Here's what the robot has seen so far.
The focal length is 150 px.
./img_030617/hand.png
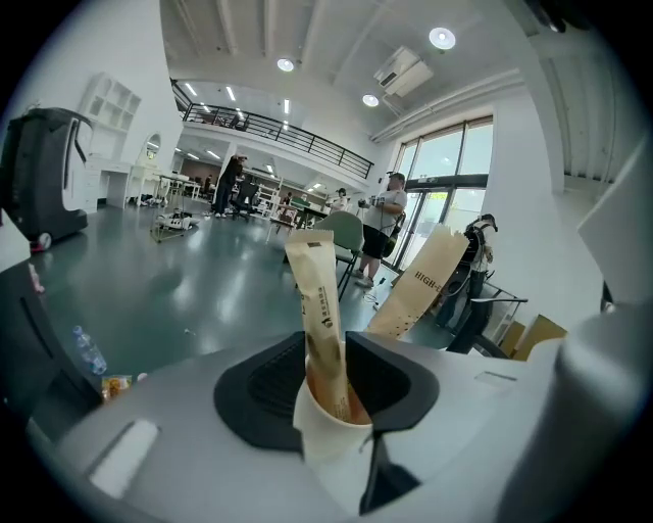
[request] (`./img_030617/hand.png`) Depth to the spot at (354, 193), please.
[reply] I'd say 662 cm.
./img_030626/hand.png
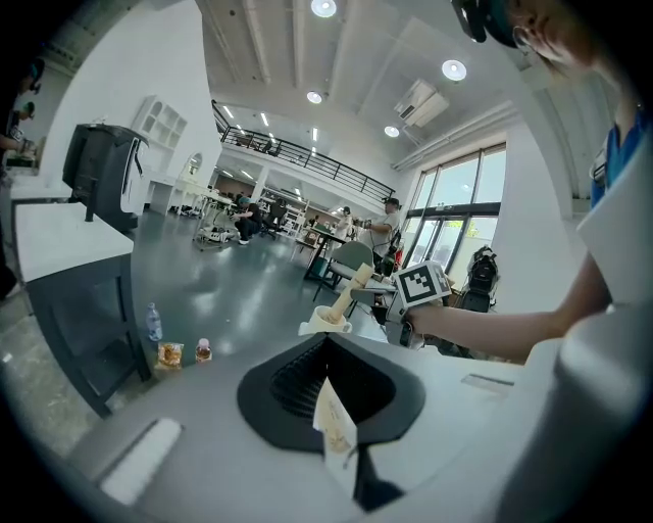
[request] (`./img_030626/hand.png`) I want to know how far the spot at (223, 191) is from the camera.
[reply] The spot at (223, 191) sits about 741 cm away.
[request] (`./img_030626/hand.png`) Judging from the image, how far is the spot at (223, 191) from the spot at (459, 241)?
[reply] Around 1044 cm.
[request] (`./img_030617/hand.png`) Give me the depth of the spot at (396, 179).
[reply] Around 199 cm.
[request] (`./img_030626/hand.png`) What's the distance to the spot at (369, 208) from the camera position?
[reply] It's about 609 cm away.
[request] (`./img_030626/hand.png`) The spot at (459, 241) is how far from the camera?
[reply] I'd estimate 286 cm.
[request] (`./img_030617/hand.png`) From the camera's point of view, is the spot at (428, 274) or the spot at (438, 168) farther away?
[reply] The spot at (438, 168) is the farther one.
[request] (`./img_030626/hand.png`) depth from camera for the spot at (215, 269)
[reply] Maybe 144 cm.
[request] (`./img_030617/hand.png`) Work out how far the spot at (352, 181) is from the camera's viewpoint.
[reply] Maybe 570 cm.
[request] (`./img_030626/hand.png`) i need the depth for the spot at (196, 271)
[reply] Depth: 122 cm.
